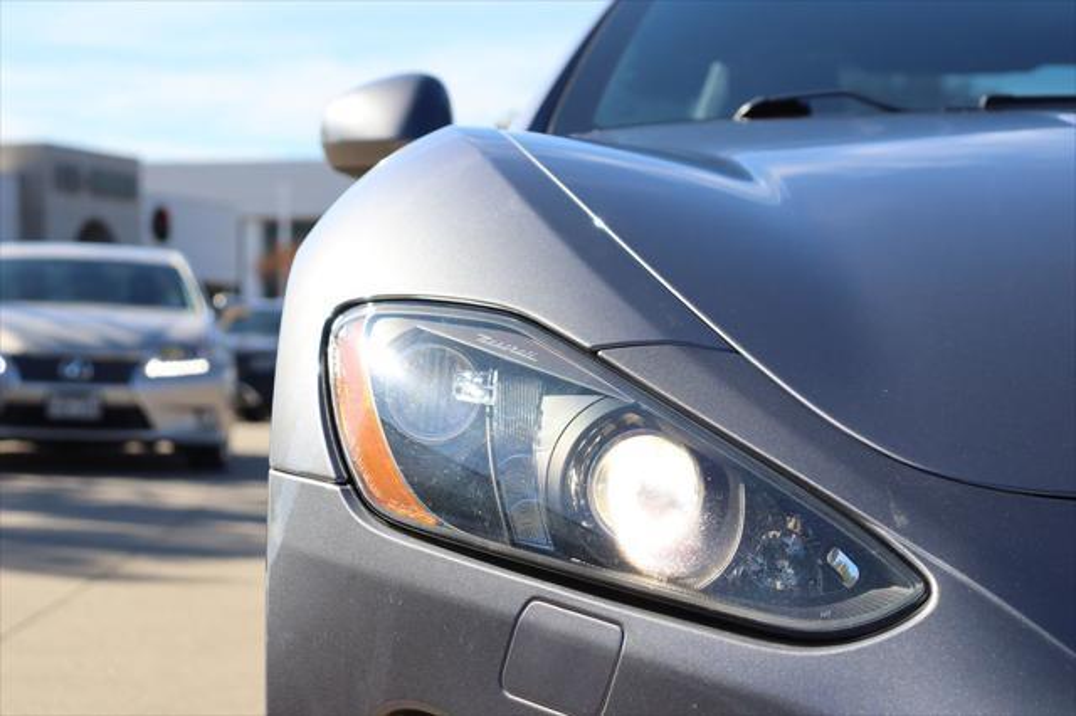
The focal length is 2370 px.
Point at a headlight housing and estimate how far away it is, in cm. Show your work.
Position in the image: (590, 476)
Edge pixels: (328, 360), (908, 607)
Size in pixels = √((908 - 328)² + (607 - 360)²) = 630 px
True size ≈ 61.4 cm
Depth = focal length · true size / size in pixels = 2370 · 61.4 / 630 = 231.0 cm
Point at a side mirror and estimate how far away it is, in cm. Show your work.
Position in the image: (382, 120)
Edge pixels: (323, 147), (444, 89)
Size in pixels = √((444 - 323)² + (147 - 89)²) = 134 px
True size ≈ 19.5 cm
Depth = focal length · true size / size in pixels = 2370 · 19.5 / 134 = 344.9 cm
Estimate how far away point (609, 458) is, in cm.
230.7
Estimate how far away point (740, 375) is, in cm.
229.4
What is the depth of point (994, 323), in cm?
236.7
